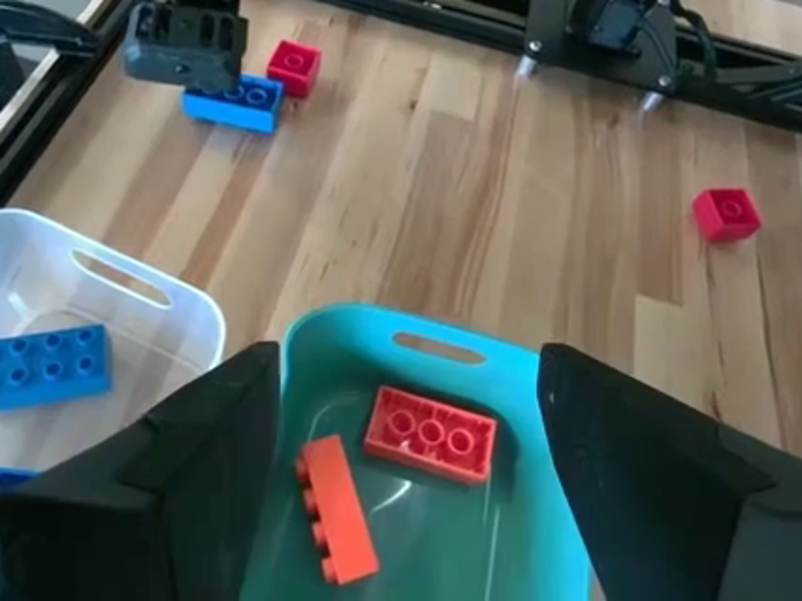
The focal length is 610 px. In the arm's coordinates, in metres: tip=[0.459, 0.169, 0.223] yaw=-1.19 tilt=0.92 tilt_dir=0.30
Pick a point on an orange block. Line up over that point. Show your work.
Orange block: pixel (337, 507)
Going straight down, the gripper lands at: (349, 544)
Offset right in the picture: about -0.005 m
Offset up in the picture: about 0.016 m
Picture right, in the arm's axes = (cos(yaw), sin(yaw)) = (cos(-1.19), sin(-1.19)) = (0.372, -0.928)
Picture up, in the arm's axes = (-sin(yaw), cos(yaw)) = (0.928, 0.372)
Move = offset right * picture right + offset up * picture up = -0.005 * (0.372, -0.928) + 0.016 * (0.928, 0.372) = (0.013, 0.011) m
New position = tip + move = (0.459, 0.169) + (0.013, 0.011) = (0.472, 0.180) m
Distance to move = sqrt(0.013^2 + 0.011^2) = 0.017 m
Already lined up (within 0.02 m)? 0.017 < 0.02, so yes
